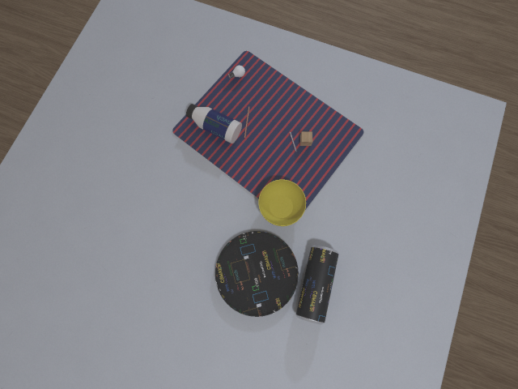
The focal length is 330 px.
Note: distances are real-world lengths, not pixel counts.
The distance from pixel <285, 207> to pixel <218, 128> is 20.9 centimeters.
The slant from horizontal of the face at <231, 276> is 0 deg.
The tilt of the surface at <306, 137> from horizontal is 3 deg.
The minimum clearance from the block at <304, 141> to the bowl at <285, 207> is 9.5 centimeters.
